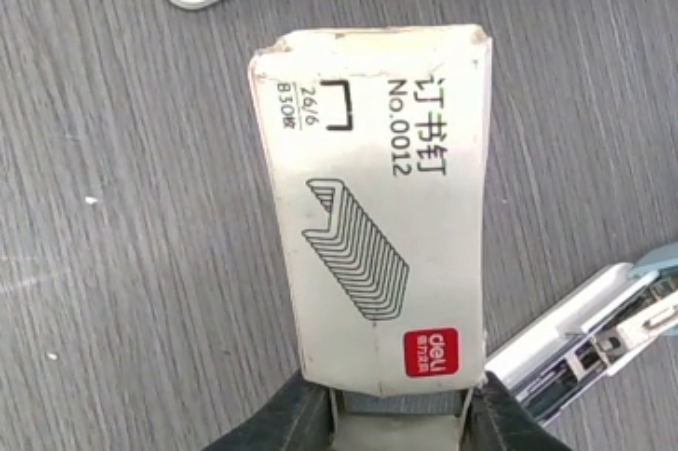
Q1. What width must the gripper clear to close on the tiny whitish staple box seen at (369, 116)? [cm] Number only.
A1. 2.9

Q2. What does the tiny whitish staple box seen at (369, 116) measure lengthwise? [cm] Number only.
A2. 5.7

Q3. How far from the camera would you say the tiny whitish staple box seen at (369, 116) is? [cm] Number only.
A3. 9.7

